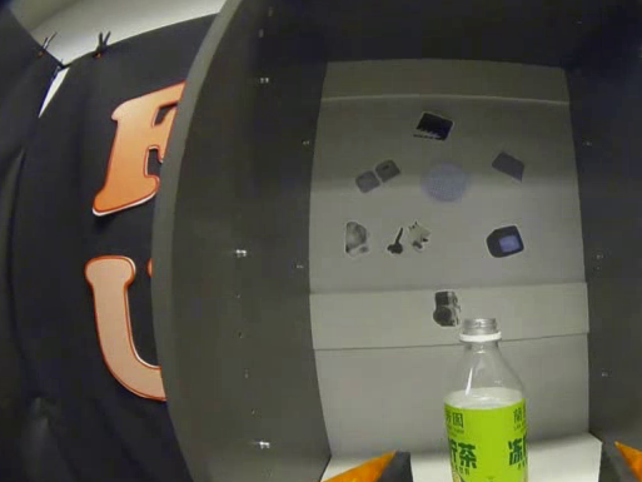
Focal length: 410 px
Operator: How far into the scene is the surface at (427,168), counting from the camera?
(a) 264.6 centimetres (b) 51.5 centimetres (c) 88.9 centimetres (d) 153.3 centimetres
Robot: (b)
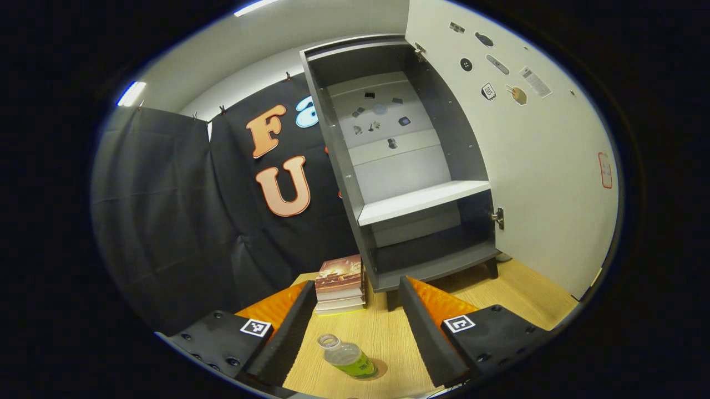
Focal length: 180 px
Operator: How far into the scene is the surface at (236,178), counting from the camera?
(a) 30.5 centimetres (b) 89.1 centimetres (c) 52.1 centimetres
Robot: (b)
